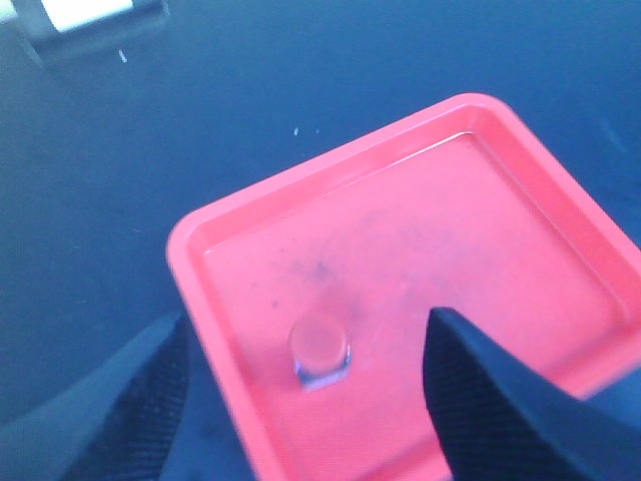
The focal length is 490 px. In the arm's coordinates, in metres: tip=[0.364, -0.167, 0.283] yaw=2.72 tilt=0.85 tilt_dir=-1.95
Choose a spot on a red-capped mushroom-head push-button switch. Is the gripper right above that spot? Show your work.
Red-capped mushroom-head push-button switch: pixel (318, 351)
Going straight down, the gripper lands at: (319, 430)
Gap right in the image ≈ 0.000 m
Gap up in the image ≈ 0.041 m
Image right, in the arm's axes = (cos(yaw), sin(yaw)) = (cos(2.72), sin(2.72)) = (-0.912, 0.409)
Image up, in the arm's axes = (-sin(yaw), cos(yaw)) = (-0.409, -0.912)
Move = gap right * image right + gap up * image up = 0.000 * (-0.912, 0.409) + 0.041 * (-0.409, -0.912) = (-0.017, -0.037) m
New position = tip + move = (0.364, -0.167) + (-0.017, -0.037) = (0.347, -0.204) m
Length of the move = sqrt((-0.017)^2 + (-0.037)^2) = 0.041 m
Lined up (within 0.02 m)? 0.041 >= 0.02, so no
